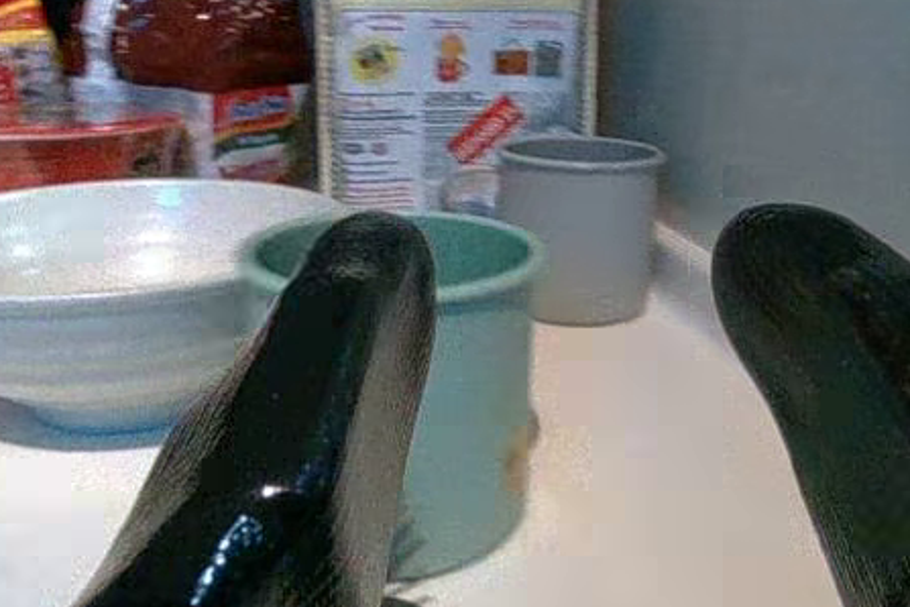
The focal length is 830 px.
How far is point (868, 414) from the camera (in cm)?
6.9
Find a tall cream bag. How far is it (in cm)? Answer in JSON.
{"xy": [452, 9], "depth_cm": 43.2}
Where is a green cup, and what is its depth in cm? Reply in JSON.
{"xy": [475, 432], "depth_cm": 21.8}
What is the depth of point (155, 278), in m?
0.366
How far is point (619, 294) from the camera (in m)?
0.406
